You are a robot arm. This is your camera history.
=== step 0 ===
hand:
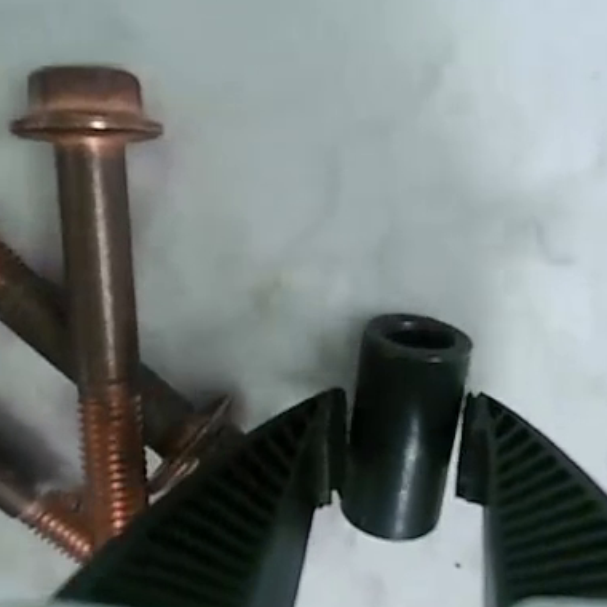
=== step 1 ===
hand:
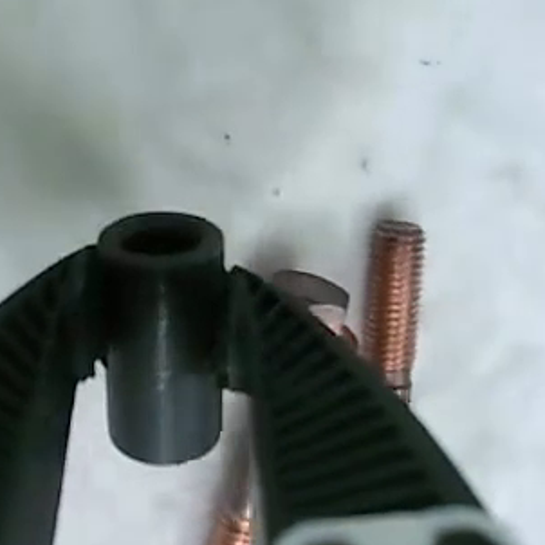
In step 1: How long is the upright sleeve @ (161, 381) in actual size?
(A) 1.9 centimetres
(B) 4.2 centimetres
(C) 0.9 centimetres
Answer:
(B)
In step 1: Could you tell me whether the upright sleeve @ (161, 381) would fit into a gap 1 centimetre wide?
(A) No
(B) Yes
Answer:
(A)
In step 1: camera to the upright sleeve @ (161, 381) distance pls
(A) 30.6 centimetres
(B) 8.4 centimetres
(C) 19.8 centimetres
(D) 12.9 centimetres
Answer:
(D)
